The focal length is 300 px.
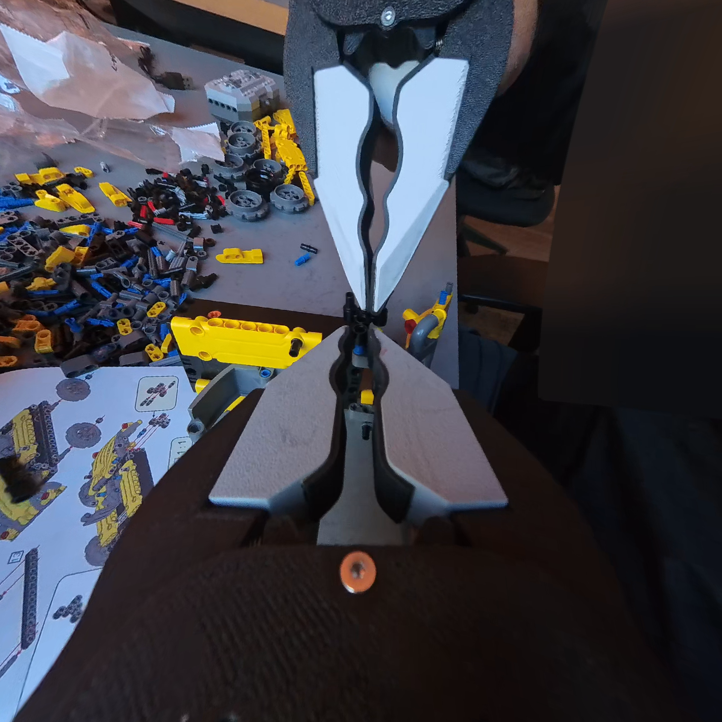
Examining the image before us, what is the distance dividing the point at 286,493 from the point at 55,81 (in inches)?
16.49

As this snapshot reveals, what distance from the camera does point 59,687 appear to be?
4.2 cm

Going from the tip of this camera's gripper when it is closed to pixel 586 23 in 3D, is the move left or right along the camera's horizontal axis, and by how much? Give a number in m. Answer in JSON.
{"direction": "right", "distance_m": 0.137}

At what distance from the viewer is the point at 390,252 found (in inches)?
5.40

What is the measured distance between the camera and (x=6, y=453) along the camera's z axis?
0.156m

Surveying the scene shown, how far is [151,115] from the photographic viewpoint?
1.176 ft

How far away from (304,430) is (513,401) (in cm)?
28.7

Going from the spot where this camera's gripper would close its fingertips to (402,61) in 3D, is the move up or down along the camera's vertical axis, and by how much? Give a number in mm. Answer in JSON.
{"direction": "up", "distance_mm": 116}

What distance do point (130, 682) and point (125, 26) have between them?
3.236 feet

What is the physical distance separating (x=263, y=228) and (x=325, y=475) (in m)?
0.291

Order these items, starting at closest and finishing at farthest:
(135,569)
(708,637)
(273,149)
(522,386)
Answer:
(135,569), (708,637), (522,386), (273,149)

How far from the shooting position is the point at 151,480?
0.542ft

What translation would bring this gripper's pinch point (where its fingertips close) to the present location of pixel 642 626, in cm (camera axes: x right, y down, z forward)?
(15.2, 15.8, 1.1)

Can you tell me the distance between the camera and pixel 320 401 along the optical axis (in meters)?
0.090

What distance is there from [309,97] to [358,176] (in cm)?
3.9

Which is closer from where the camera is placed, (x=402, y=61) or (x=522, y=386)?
(x=402, y=61)

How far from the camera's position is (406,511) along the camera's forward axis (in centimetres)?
7.1

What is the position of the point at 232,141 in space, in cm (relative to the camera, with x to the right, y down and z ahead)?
(-14.6, -25.0, 34.6)

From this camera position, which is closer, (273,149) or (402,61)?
(402,61)

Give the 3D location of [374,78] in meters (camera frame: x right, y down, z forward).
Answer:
(0.006, -0.129, 0.139)

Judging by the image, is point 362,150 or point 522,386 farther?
point 522,386

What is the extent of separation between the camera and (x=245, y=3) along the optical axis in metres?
0.461

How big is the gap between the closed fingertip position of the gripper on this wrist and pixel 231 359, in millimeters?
68

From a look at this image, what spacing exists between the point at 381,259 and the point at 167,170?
30.8 cm

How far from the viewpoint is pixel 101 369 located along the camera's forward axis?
7.40 inches

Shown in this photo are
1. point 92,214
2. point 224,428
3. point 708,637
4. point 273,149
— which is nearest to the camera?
point 224,428

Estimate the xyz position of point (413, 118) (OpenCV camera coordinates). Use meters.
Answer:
(0.021, -0.098, 0.123)
